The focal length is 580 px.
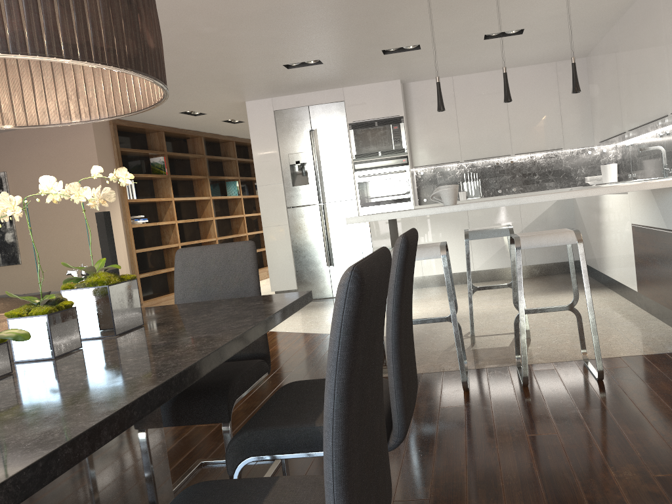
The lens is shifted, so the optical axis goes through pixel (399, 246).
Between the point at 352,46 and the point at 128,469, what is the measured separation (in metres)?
4.29

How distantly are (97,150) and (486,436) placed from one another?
20.2 feet

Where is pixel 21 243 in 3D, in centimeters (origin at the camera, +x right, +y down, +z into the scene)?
(-475, -4, 725)

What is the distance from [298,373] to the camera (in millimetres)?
3862

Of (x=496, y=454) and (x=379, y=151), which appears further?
(x=379, y=151)

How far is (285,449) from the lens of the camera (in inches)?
61.2

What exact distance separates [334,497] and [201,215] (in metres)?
8.72

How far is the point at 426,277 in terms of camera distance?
275 inches

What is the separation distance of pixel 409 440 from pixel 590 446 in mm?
766

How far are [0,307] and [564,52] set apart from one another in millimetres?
5718

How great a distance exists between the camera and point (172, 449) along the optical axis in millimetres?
2789

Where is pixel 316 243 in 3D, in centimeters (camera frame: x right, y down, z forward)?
(-101, -3, 706)

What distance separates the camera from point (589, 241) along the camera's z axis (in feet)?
19.8

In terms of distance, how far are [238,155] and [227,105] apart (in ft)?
10.9

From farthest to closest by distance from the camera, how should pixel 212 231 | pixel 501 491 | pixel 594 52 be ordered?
pixel 212 231 → pixel 594 52 → pixel 501 491

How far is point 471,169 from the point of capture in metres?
7.37

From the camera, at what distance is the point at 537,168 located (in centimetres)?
728

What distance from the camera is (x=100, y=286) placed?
166 centimetres

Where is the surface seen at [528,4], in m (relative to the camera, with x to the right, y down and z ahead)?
(1.03, -1.92, 4.59)

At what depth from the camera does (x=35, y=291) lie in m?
7.27

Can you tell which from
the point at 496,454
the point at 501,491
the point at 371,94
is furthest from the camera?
the point at 371,94

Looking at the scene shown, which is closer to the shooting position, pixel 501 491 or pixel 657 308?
pixel 501 491

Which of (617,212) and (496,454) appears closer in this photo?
(496,454)
